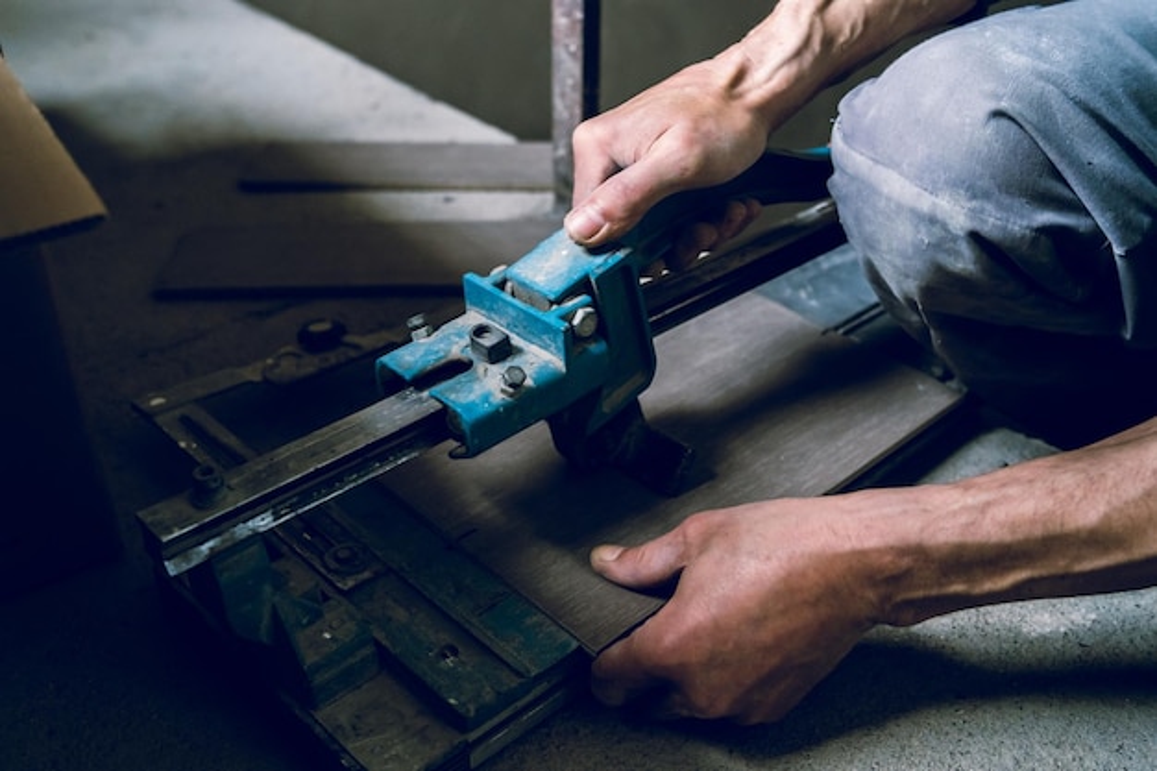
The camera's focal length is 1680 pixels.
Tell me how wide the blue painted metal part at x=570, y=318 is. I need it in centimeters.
Looks like 10.7 centimeters.
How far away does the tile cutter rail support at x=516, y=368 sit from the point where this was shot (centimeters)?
It's 97.8 centimeters away.
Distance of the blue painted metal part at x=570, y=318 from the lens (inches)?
39.2 inches from the camera.
